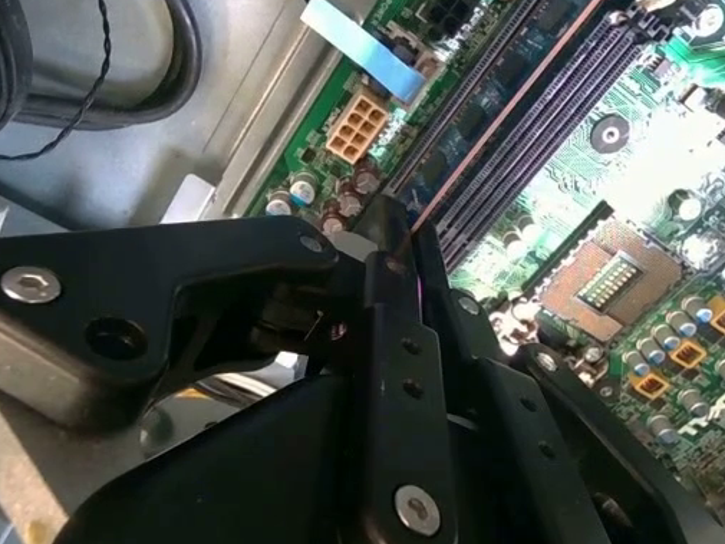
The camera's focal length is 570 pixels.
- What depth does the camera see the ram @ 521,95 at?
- 15.8 cm
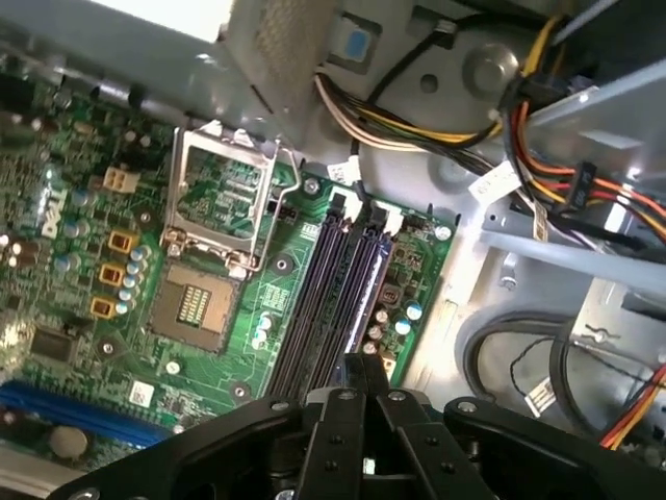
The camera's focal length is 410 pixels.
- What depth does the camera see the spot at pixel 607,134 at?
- 14.9 cm
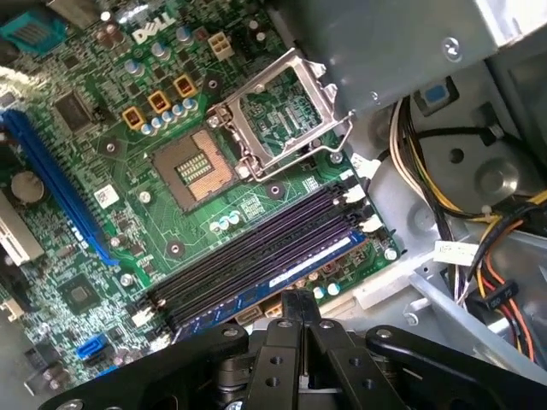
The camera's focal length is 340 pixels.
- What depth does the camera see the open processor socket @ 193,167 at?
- 21.0 cm
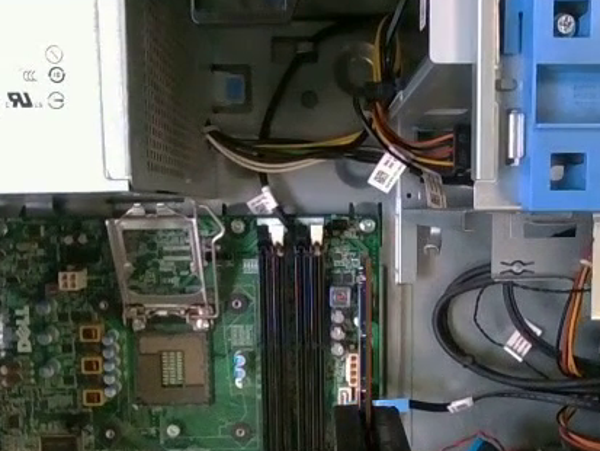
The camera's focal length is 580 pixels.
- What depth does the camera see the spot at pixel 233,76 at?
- 32.8 cm
